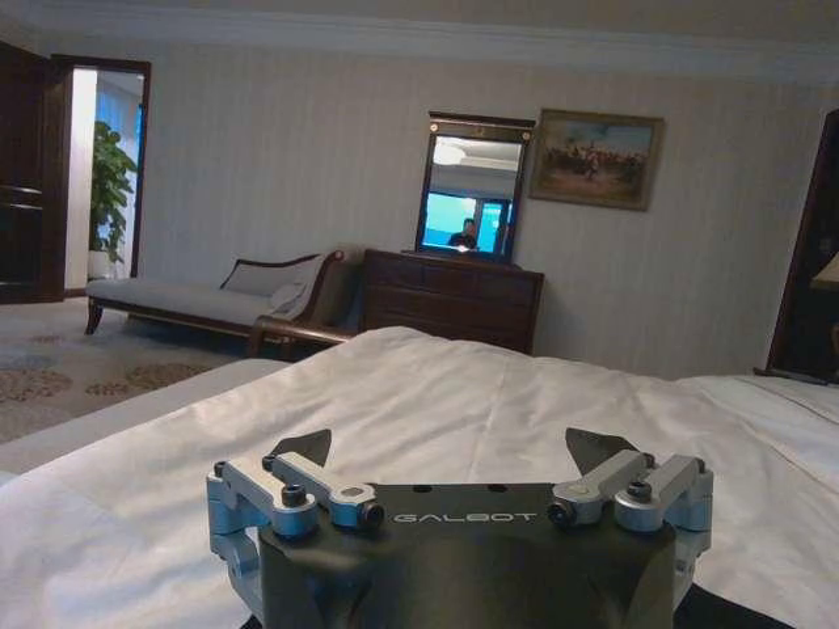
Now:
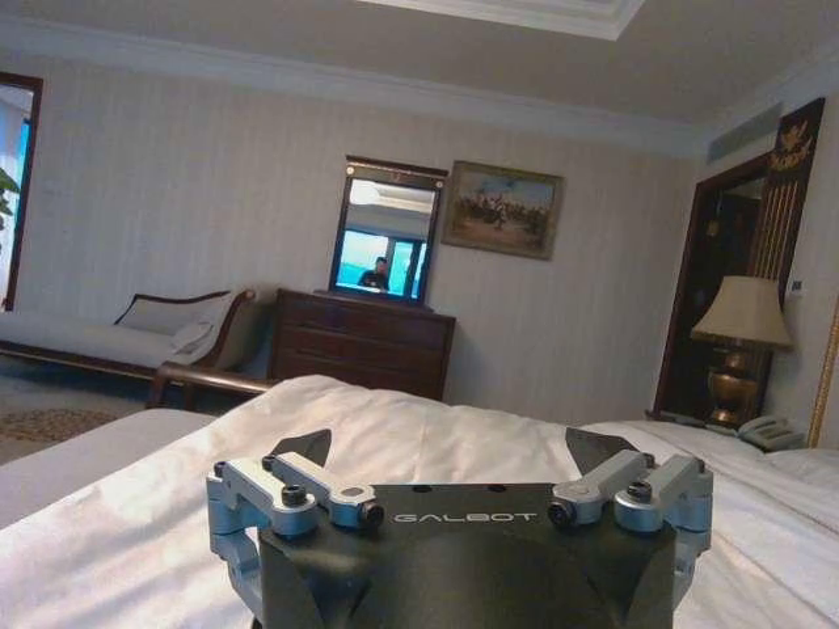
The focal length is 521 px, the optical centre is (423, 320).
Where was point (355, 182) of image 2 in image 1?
[440, 140]
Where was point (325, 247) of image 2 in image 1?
[411, 207]
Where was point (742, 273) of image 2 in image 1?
out of view
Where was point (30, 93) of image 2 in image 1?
[140, 77]
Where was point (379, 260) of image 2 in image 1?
[467, 221]
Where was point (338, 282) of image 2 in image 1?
[425, 241]
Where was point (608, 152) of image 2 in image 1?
[717, 87]
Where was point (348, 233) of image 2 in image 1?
[434, 195]
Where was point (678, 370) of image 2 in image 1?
[796, 327]
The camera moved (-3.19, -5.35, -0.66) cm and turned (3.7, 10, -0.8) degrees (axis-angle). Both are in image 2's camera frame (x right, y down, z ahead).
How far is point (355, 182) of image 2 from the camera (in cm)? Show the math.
In image 1: (440, 140)
Lens distortion: small
Corrected for the turn = (440, 140) rotated by (-3.7, -10, 0.8) degrees = (351, 175)
Disparity in y = 175 - 182 = -7 px, too small to triangulate
Depth by eye ≈ 367.6 cm
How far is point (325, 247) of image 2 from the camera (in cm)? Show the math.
In image 1: (411, 207)
Lens distortion: small
Corrected for the turn = (411, 207) rotated by (-3.7, -10, 0.8) degrees = (321, 239)
Disparity in y = 239 - 247 = -8 px, too small to triangulate
Depth by eye ≈ 371.9 cm
